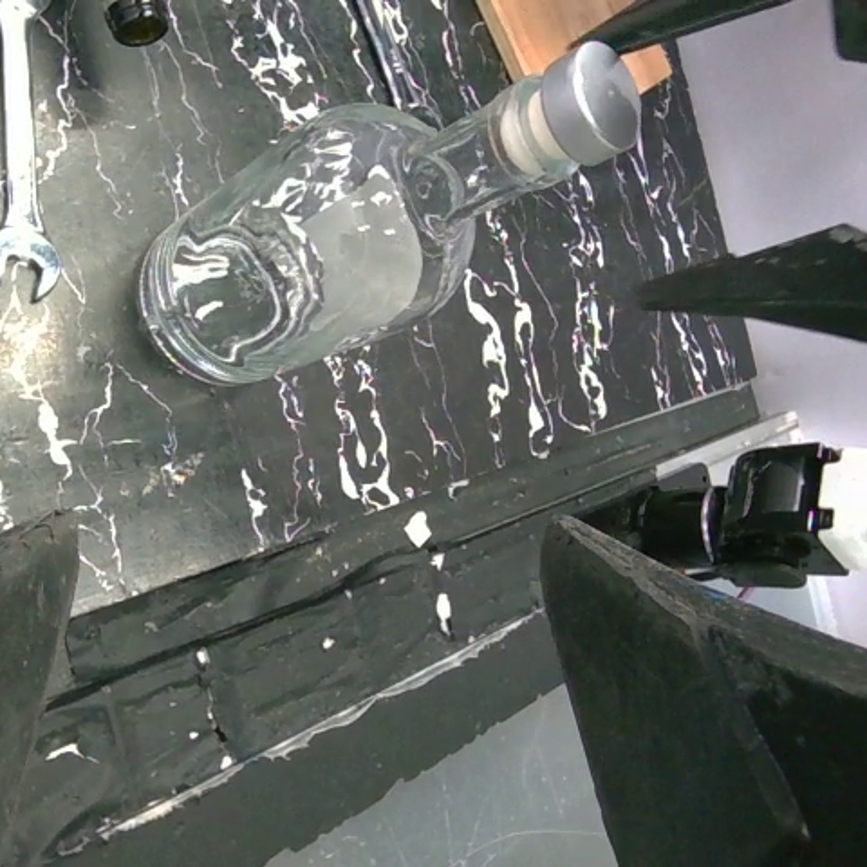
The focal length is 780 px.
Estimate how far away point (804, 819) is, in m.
0.070
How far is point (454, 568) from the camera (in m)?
0.504
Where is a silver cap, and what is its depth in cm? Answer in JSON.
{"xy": [589, 100], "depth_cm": 21.7}
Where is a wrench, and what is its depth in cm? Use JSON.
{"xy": [20, 244], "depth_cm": 35.9}
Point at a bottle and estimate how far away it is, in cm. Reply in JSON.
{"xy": [313, 257], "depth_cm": 30.1}
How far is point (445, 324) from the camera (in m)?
0.519
